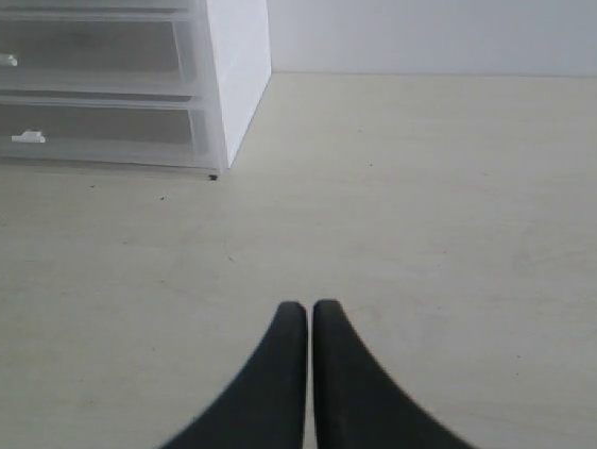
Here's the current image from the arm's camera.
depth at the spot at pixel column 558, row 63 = 61.7 centimetres
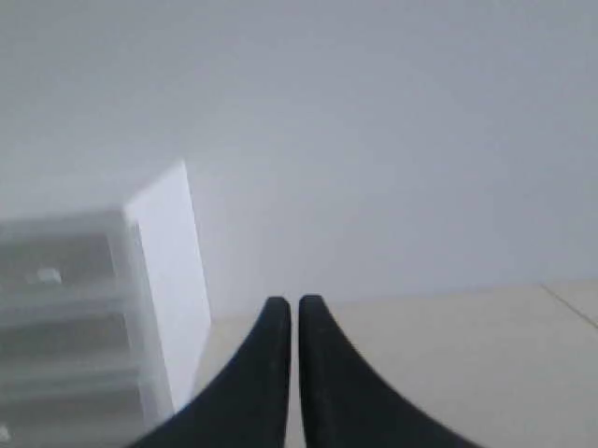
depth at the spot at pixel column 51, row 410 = 47.0 centimetres
